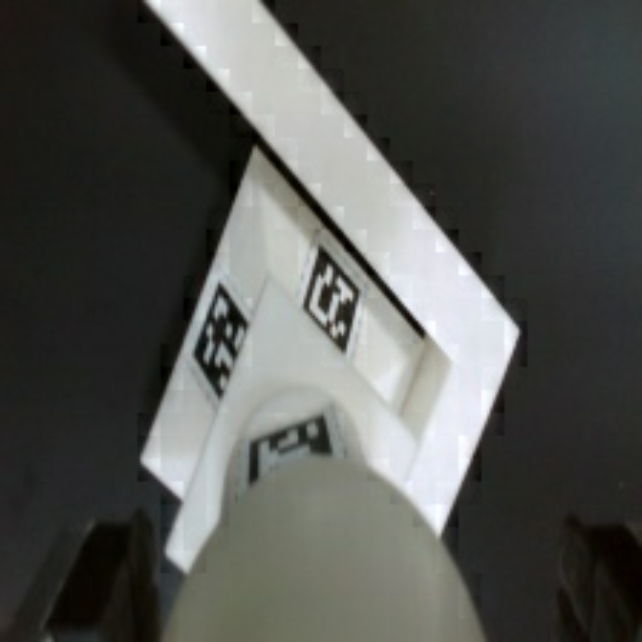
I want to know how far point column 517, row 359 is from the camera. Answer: 20.8 cm.
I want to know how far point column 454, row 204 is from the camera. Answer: 19.7 cm.
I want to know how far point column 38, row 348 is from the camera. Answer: 18.2 cm.
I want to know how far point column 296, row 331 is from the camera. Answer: 13.0 cm.
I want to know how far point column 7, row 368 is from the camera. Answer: 18.1 cm.
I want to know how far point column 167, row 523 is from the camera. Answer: 19.6 cm.
